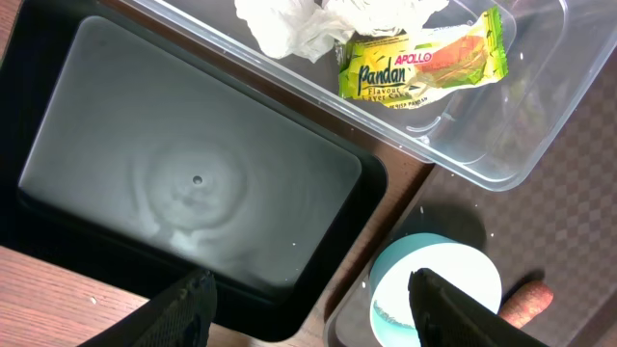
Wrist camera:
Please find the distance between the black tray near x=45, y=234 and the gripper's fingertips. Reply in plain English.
It measures 265 millimetres.
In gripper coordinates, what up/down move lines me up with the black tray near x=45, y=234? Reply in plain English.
Move the gripper 83 millimetres down.
